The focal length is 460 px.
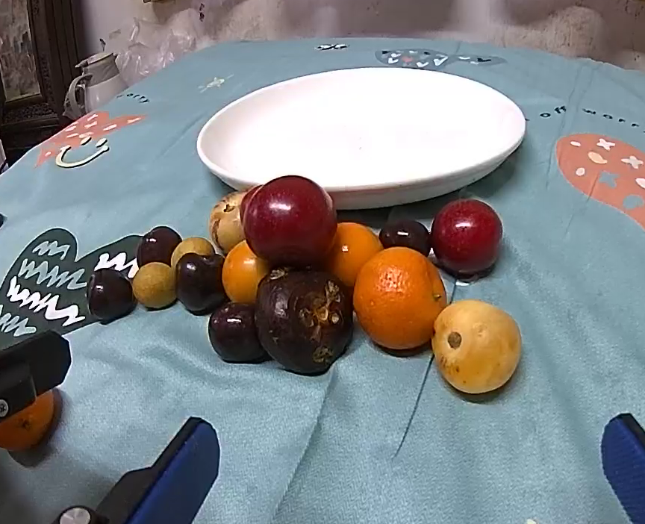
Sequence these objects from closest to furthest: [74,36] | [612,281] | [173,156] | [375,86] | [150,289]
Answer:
[612,281] < [150,289] < [173,156] < [375,86] < [74,36]

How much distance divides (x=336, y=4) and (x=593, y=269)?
110.2 centimetres

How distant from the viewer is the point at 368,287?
0.192m

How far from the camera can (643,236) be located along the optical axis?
227mm

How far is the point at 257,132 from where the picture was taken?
398 millimetres

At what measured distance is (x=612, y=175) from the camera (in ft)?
0.933

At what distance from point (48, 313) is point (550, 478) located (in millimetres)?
287

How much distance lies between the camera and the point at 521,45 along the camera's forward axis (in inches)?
37.49

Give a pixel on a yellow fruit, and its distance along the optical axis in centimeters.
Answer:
(476,345), 16.6 centimeters

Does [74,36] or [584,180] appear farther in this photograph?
[74,36]

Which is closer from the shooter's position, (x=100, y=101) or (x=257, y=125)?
(x=257, y=125)

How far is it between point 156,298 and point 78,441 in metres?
0.089

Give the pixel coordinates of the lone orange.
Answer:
[25, 422]

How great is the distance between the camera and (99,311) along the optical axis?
0.239 meters

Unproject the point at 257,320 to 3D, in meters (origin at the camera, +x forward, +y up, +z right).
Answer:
(0.196, -0.025, -0.028)

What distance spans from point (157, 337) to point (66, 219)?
18.7 cm

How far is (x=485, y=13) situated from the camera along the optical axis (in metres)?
0.940

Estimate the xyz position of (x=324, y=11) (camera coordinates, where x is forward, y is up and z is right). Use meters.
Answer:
(1.099, 0.666, -0.023)

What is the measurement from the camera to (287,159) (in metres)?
0.353
